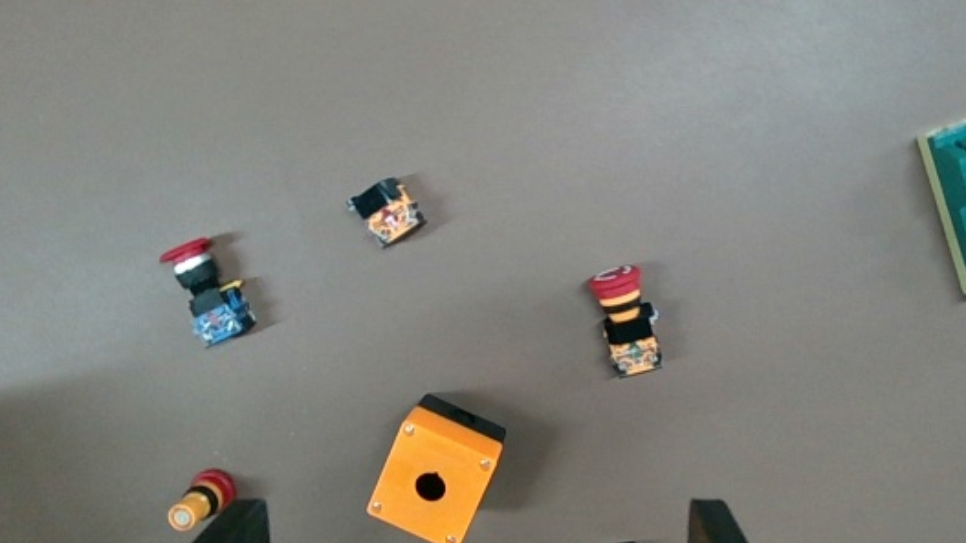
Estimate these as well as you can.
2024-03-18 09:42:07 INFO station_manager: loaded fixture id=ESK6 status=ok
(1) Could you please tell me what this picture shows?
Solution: It shows several push-button switch parts and an orange enclosure with a round hole, spread out on a plain grey surface.
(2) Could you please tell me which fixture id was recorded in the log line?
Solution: The fixture id is ESK6.
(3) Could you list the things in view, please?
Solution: Red-topped push buttons, a loose switch block, an orange box with a hole, part of a green object and dark gripper tips.
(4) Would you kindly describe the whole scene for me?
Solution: A grey surface is seen from above with red-topped push buttons, a separate switch block and an orange box with a black base scattered across it. Part of a green object with a pale rim shows at the right edge. Two dark gripper fingertips poke in at the bottom.
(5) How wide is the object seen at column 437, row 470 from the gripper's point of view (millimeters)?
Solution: 72 millimetres
